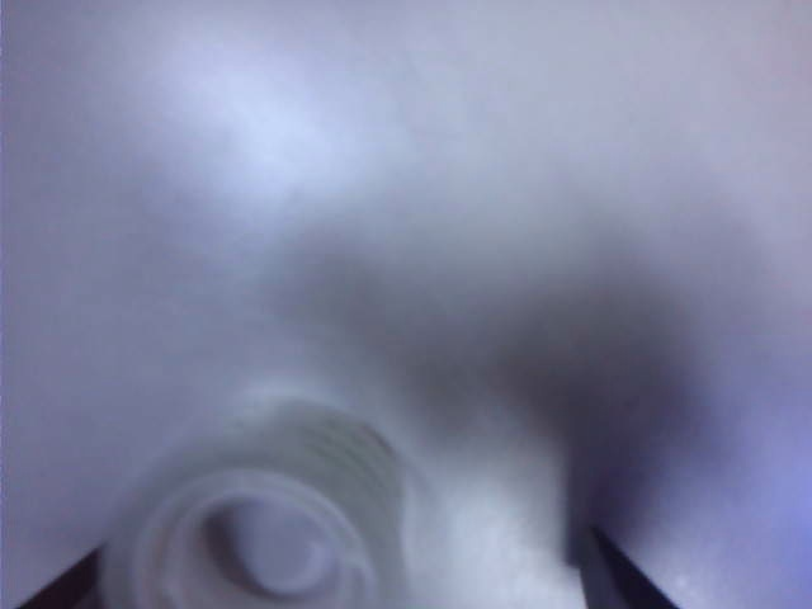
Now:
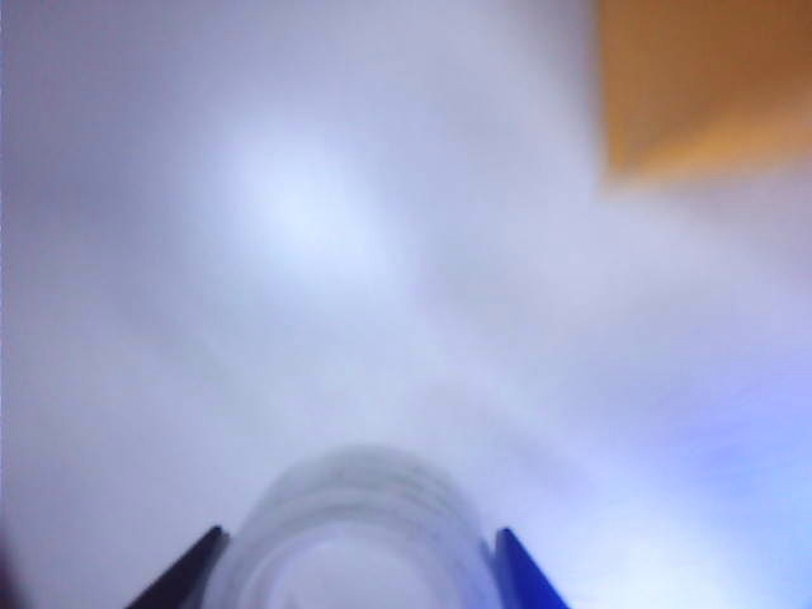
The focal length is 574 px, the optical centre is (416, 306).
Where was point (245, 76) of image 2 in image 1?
out of view
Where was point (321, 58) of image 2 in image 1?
out of view
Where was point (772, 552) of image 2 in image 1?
out of view
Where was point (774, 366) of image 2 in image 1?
out of view
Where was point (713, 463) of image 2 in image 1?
out of view
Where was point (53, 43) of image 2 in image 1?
out of view
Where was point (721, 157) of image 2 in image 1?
out of view
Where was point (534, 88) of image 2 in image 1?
out of view
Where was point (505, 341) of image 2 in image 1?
[538, 116]
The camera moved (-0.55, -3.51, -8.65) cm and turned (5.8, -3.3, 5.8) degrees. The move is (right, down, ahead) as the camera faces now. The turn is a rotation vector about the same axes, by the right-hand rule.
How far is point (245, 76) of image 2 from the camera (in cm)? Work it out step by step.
Same point in image 1: out of view, so can't triangulate
Estimated depth ≈ 17.9 cm
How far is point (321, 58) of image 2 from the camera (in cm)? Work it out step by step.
Same point in image 1: out of view, so can't triangulate
Estimated depth ≈ 17.7 cm
